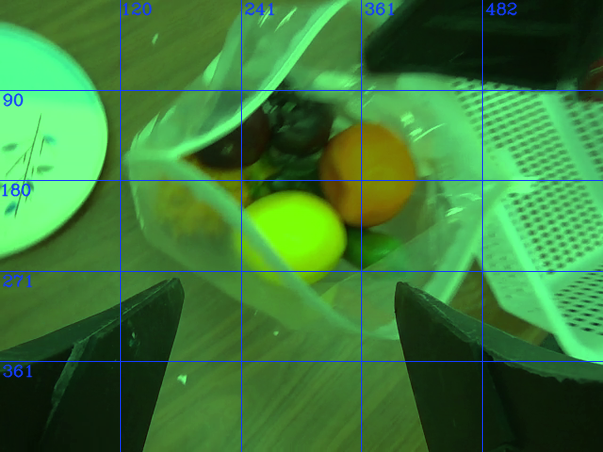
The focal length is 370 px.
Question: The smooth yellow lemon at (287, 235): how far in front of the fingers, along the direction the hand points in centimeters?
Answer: 7.0cm

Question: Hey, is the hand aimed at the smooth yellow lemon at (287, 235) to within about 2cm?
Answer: no

